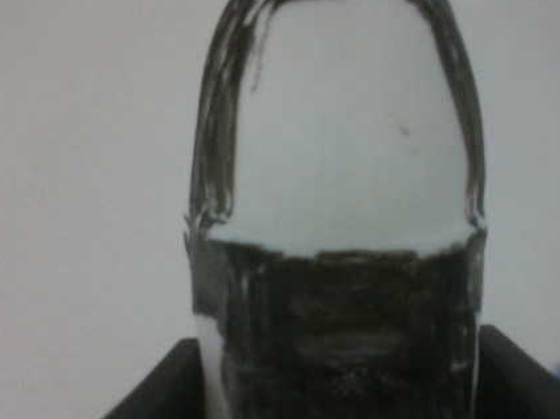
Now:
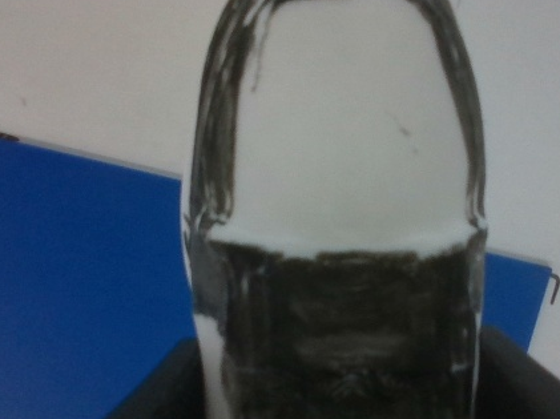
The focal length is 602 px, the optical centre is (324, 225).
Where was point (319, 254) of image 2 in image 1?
moved
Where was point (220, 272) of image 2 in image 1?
on the gripper
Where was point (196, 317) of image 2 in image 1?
on the gripper
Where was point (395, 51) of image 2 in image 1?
moved
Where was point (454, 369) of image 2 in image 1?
on the gripper
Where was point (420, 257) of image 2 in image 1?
moved
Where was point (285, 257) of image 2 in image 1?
moved
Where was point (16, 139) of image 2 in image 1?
out of view
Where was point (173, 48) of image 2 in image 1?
out of view
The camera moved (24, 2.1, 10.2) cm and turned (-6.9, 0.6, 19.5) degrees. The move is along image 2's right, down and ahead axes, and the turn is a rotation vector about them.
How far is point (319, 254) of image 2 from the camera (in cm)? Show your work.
In image 1: it moved, so can't triangulate
Depth: about 8.4 cm
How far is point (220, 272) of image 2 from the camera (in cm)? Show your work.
In image 1: it moves with the camera, so can't triangulate
Depth: about 8.6 cm
